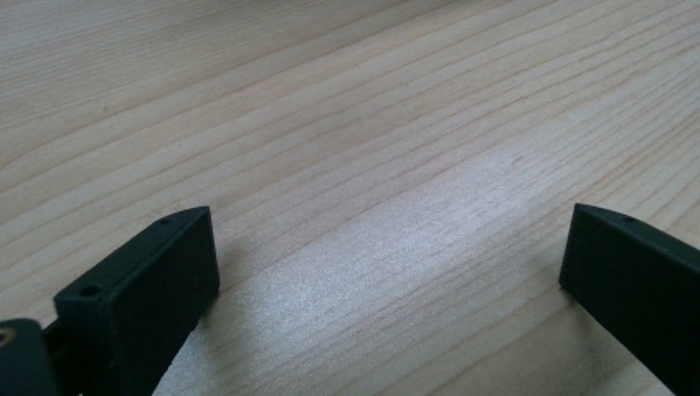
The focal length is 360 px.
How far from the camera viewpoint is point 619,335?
3.29 inches

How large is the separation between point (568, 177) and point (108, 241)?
185 millimetres

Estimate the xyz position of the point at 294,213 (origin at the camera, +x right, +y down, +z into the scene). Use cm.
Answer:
(-2.2, 0.6, 14.1)

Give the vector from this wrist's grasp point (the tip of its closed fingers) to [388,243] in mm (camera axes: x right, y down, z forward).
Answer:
(5, 9, 21)

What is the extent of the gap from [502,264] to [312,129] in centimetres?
9.5

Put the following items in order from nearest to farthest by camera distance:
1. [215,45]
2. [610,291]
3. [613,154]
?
[610,291]
[613,154]
[215,45]

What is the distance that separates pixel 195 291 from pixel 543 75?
6.97 inches

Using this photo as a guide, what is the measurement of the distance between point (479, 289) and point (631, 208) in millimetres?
72

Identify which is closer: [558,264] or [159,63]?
[558,264]

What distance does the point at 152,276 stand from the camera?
0.216ft

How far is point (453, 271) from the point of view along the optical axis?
13.0 cm

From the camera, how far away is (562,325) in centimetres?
12.1

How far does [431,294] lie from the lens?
0.414ft

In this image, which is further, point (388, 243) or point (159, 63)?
point (159, 63)

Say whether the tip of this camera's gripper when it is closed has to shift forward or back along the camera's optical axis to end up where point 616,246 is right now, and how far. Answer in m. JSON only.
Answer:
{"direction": "back", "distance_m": 0.034}

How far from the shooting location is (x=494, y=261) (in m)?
0.131

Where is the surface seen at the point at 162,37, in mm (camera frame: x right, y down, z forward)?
(-99, -86, 188)

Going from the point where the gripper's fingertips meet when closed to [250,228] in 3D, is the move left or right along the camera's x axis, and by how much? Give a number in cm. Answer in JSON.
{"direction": "left", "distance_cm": 4.8}

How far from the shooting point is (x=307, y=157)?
15.2 centimetres

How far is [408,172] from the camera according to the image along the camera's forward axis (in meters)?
0.148

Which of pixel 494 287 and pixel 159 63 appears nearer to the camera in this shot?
pixel 494 287

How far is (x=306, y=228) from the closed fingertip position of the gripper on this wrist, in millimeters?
36

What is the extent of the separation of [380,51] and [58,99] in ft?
0.516

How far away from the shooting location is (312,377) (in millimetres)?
115

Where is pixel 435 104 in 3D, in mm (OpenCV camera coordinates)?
(39, -43, 164)

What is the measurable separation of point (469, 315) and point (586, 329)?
0.039 meters

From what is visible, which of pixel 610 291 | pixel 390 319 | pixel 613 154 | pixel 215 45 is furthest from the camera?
pixel 215 45
